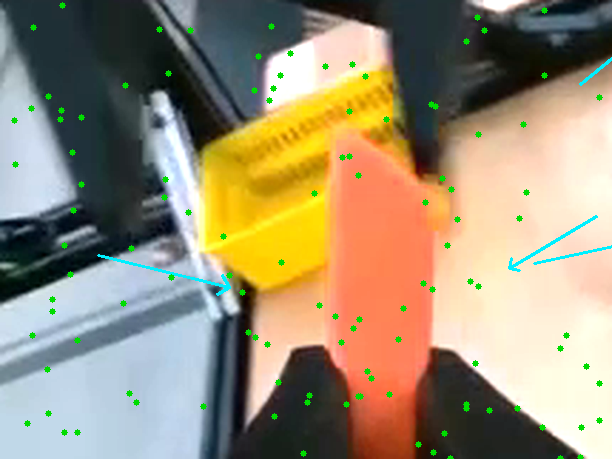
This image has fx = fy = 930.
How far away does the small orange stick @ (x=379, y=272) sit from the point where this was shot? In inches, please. 3.9
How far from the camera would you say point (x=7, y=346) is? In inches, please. 89.0
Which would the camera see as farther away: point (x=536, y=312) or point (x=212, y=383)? point (x=212, y=383)
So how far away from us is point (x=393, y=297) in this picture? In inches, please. 3.9
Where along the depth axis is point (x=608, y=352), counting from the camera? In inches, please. 17.2
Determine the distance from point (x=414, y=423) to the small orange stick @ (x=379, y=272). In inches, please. 0.6
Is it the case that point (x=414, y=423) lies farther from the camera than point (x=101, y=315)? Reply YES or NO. NO
